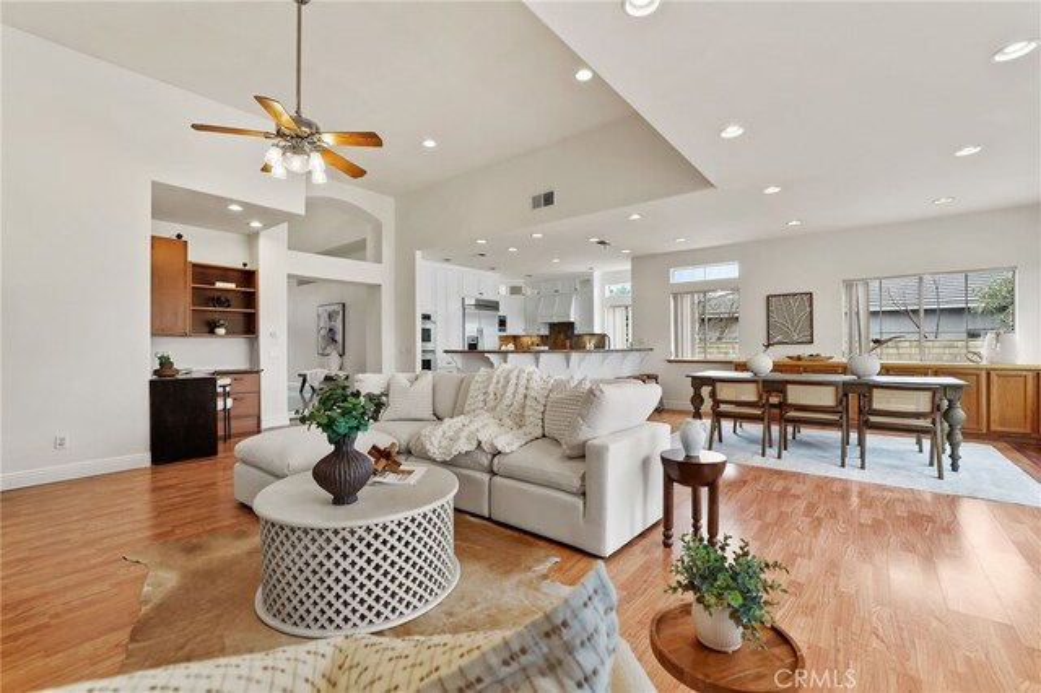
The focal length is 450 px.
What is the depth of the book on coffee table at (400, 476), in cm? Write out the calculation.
Edges: (373, 476), (423, 475)
Actual size: about 24.9 cm
Size in pixels = sqrt((423 - 373)^2 + (476 - 475)^2) = 50 px
Distance = focal length * actual size / size in pixels = 450 * 24.9 / 50 = 224.1 cm
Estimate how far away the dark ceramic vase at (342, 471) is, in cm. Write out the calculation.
Edges: (323, 490), (365, 454)
Actual size: about 23.4 cm
Size in pixels = sqrt((365 - 323)^2 + (490 - 454)^2) = 55 px
Distance = focal length * actual size / size in pixels = 450 * 23.4 / 55 = 191.5 cm
